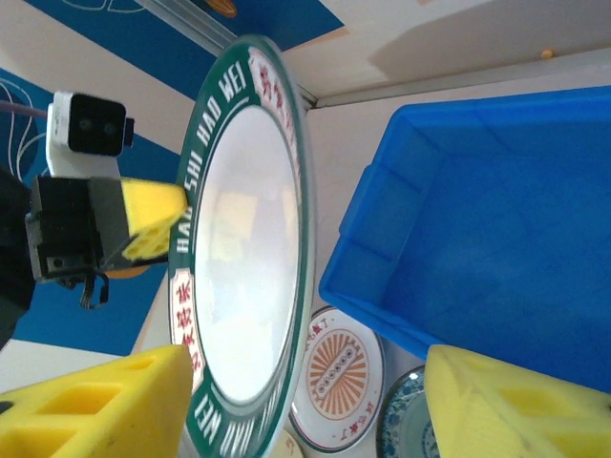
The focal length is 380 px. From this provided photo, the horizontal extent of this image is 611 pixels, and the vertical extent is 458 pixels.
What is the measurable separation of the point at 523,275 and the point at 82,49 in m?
0.72

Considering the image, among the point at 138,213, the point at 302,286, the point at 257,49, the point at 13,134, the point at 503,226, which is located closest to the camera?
the point at 302,286

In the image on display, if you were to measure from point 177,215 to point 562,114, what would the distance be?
1.009 feet

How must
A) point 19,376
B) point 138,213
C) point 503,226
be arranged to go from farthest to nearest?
1. point 19,376
2. point 503,226
3. point 138,213

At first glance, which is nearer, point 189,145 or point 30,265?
point 189,145

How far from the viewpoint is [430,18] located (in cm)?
45.9

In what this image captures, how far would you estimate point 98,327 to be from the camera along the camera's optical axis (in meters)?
0.70

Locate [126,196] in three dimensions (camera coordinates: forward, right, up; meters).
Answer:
(0.225, -0.107, 0.020)

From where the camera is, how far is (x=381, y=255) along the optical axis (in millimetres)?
456

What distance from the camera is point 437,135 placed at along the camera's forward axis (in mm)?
433

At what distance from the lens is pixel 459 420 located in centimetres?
7.4

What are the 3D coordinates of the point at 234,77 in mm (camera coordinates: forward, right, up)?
(169, -31, 68)

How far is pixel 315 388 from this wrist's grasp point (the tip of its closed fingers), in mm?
450

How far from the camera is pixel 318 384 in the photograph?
1.652 ft

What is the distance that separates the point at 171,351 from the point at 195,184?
0.15 metres

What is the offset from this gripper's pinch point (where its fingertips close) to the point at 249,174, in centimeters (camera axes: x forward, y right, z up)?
(8.7, -2.7, 6.0)

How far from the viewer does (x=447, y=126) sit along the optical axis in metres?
0.40

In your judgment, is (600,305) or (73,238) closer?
(73,238)

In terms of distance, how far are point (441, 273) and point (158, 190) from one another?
0.32 meters

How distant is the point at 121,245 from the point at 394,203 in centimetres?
31.6

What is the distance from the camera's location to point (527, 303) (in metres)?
0.34

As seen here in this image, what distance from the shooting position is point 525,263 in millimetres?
356

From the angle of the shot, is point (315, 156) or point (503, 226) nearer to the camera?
point (503, 226)

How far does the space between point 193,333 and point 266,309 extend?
2.95 inches

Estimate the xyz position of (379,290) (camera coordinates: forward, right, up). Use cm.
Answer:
(46.5, 9.4, -7.6)

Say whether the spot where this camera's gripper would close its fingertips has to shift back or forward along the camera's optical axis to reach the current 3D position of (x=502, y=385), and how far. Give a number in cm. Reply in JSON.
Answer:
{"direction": "back", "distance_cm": 2.4}

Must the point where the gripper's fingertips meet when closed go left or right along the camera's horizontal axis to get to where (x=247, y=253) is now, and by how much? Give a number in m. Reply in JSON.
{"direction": "left", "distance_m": 0.029}
